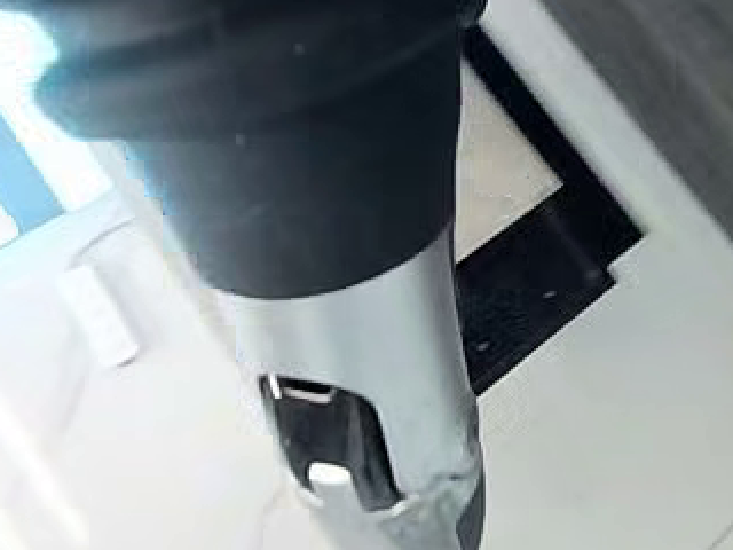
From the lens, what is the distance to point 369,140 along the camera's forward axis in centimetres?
5.8

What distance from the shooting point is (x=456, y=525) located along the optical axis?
0.09m

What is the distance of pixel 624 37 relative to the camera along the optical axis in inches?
43.22

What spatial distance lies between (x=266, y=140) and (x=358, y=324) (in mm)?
20

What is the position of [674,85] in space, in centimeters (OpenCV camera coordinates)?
(48.6, -29.9, 107.9)

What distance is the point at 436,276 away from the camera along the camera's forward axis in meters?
0.07

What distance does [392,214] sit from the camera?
2.47 inches

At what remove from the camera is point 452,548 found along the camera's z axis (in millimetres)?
95

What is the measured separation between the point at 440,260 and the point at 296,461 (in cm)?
2.6

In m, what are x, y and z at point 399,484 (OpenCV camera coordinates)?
(0.004, 0.023, 0.079)

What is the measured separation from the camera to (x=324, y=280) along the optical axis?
0.06 meters

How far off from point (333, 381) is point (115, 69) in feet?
0.12

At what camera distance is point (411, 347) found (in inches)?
2.78

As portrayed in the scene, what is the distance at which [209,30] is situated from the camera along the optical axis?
0.168ft

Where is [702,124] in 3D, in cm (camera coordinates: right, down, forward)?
(52.8, -23.7, 108.2)

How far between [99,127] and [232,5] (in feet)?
0.05

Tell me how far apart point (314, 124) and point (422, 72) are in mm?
11
